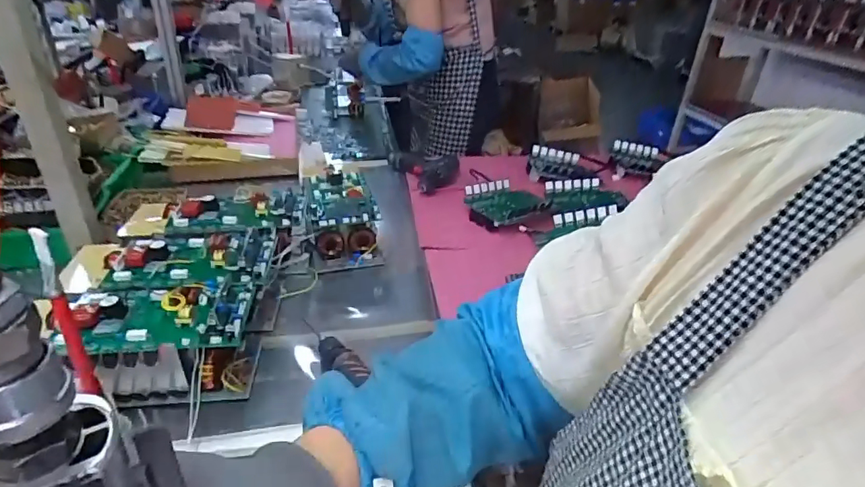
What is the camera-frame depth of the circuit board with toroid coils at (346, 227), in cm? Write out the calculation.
Opposite edges: (339, 170), (339, 271)
True size across the line of sight: about 19.5 cm
Apparent size = 271 - 170 = 101 px
Focal length: about 500 px
Depth = focal length * true size / apparent size = 500 * 19.5 / 101 = 96.5 cm
